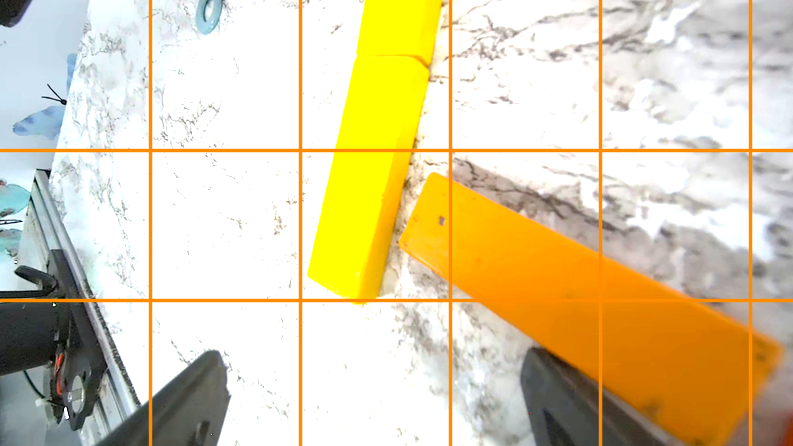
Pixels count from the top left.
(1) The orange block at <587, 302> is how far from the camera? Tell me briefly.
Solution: It's roughly 3.1 in from the lens.
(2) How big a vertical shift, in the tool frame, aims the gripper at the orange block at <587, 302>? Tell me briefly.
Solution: Move 1.1 in up.
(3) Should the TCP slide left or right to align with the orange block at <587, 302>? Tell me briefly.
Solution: Right.
